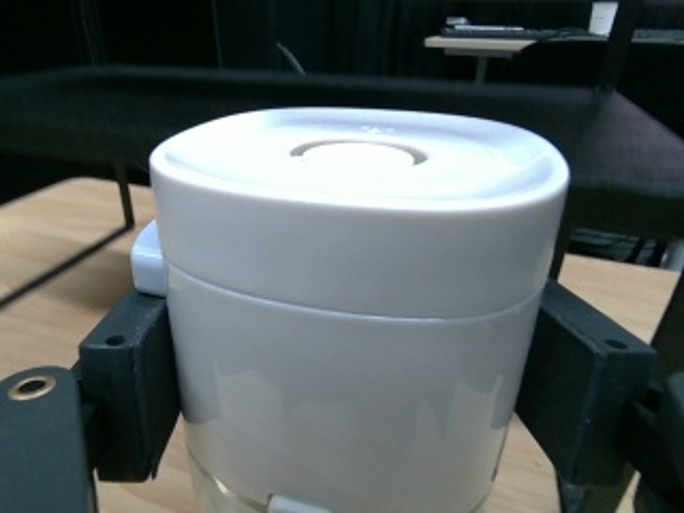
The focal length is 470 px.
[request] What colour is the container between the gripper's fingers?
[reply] The container is white.
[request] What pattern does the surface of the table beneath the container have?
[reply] A light wood grain
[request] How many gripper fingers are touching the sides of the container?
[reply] Two gripper fingers are touching it.
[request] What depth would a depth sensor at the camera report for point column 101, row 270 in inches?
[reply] 16.8
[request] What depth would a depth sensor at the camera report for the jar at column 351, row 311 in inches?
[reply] 2.5
